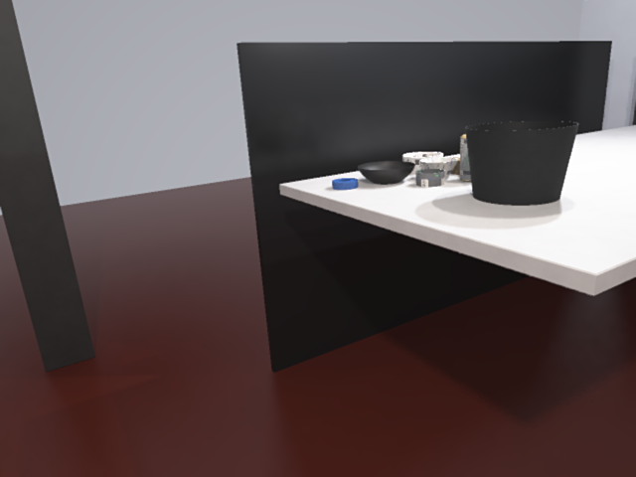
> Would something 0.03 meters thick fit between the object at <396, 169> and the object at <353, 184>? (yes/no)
no
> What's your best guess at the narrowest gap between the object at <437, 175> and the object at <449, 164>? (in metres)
0.01 meters
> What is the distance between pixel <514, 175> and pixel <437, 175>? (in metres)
0.25 meters
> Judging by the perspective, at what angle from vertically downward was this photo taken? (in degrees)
73 degrees
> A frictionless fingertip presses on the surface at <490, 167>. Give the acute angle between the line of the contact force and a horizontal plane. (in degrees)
8 degrees
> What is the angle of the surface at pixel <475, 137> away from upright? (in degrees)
8 degrees
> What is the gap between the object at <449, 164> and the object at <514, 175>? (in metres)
0.13 meters
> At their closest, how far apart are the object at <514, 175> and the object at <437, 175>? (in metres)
0.10 meters
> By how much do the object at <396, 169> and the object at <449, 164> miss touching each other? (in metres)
0.02 meters
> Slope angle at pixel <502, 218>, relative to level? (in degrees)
0 degrees
